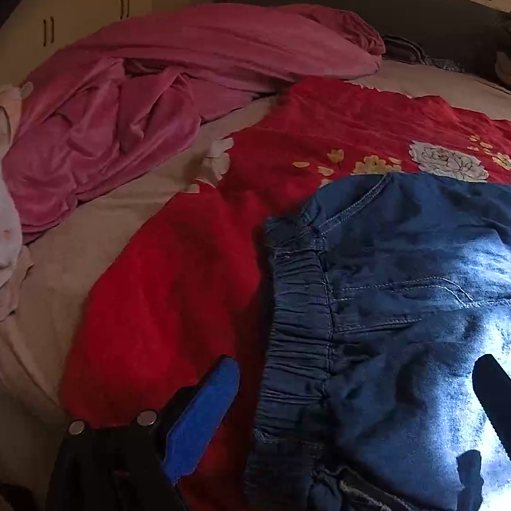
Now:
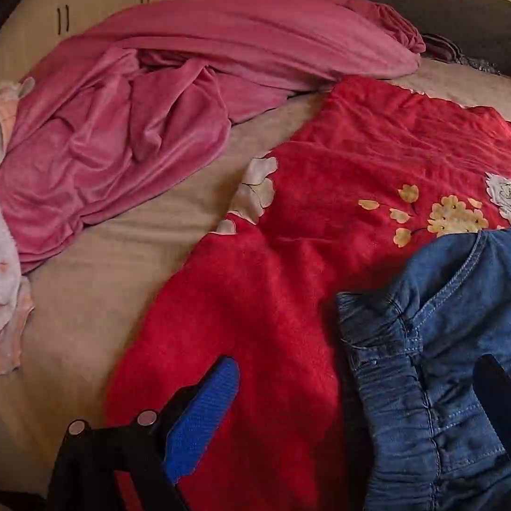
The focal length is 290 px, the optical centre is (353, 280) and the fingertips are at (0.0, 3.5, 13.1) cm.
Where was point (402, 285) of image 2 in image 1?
[310, 203]
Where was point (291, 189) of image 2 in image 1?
[243, 159]
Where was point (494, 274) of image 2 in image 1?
[396, 199]
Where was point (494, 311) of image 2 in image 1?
[394, 223]
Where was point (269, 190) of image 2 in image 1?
[226, 161]
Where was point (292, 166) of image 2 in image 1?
[245, 144]
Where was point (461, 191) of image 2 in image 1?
[383, 153]
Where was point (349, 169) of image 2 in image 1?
[290, 142]
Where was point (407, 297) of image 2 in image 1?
[315, 211]
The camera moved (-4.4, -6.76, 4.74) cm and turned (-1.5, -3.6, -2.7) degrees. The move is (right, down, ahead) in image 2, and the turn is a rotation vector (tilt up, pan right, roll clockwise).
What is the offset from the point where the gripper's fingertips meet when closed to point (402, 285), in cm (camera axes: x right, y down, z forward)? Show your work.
Same point in image 1: (310, 203)
Lens distortion: small
With the camera's turn undone = (310, 203) rotated by (1.5, 3.6, 2.7) degrees = (332, 194)
Shift in y = 194 - 285 = -91 px
Pixels from centre = 194 - 280 = -86 px
Depth = (focal length * move down - pixels from centre * move ahead) / shift = (290 * (-6.76) - (-86) * 4.74) / (-91) = (-1960.4 - (-407.64)) / (-91) = -1552.76 / (-91) = 17.1 cm
Right of the camera = (x - centre x) * depth / focal length = (402 - 353) * 17.1 / 290 = 2.9 cm
Down from the camera = (y - centre y) * depth / focal length = (285 - 280) * 17.1 / 290 = 0.3 cm
Offset = (right, down, depth) - fingertips = (2.9, 0.3, 17.1) - (0.0, 3.5, 13.1) = (2.9, -3.2, 4.0) cm
Between the fingers? no
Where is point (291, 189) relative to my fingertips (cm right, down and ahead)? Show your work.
Same point in image 1: (243, 159)
Lens distortion: too large to triangulate
Depth by eye: about 24.1 cm
Right of the camera: about -5.4 cm
Down from the camera: about -8.0 cm
Offset = (right, down, depth) - fingertips = (-5.4, -8.0, 24.1) - (0.0, 3.5, 13.1) = (-5.4, -11.5, 11.0) cm
Between the fingers? no
